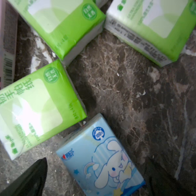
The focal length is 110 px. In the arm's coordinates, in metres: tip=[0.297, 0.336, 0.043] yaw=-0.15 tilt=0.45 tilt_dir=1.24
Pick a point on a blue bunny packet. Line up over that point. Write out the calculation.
Blue bunny packet: at (102, 152)
Spot straight below the gripper: (94, 162)
Error right in the picture ≈ 0.006 m
Error up in the picture ≈ 0.008 m
Picture right, in the arm's axes = (cos(yaw), sin(yaw)) = (cos(-0.15), sin(-0.15)) = (0.989, -0.149)
Picture up, in the arm's axes = (-sin(yaw), cos(yaw)) = (0.149, 0.989)
Move = error right × picture right + error up × picture up = 0.006 × (0.989, -0.149) + 0.008 × (0.149, 0.989) = (0.007, 0.007) m
Goal = tip + move = (0.297, 0.336) + (0.007, 0.007) = (0.304, 0.343) m
Length of the move = √(0.007² + 0.007²) = 0.010 m
Lined up already (within 0.02 m)? 0.010 < 0.02, so yes
